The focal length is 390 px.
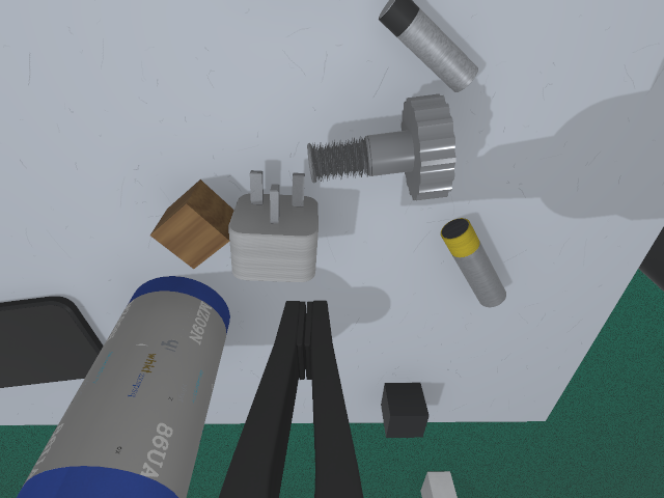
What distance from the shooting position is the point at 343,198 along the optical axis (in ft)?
0.751

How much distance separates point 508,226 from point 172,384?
0.695 feet

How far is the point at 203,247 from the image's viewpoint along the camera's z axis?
0.210 meters

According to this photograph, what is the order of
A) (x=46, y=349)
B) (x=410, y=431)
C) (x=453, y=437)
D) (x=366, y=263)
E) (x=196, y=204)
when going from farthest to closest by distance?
(x=453, y=437)
(x=410, y=431)
(x=46, y=349)
(x=366, y=263)
(x=196, y=204)

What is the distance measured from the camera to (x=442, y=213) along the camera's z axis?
237 mm

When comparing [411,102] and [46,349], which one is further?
[46,349]

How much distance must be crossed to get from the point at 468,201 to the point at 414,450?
5.610 feet

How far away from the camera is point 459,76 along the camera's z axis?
18.0 cm

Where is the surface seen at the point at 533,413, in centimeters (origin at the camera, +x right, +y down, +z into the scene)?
(18.5, 15.1, 36.0)

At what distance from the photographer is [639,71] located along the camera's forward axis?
19.5cm

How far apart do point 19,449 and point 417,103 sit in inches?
81.80

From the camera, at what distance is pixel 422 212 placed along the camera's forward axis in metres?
0.236

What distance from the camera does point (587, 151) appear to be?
21.8 centimetres

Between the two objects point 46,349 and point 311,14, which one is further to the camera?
point 46,349

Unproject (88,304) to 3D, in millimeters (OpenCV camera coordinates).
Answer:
(-166, 38, 268)

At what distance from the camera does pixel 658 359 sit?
138.1 centimetres

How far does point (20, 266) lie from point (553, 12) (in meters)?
0.327
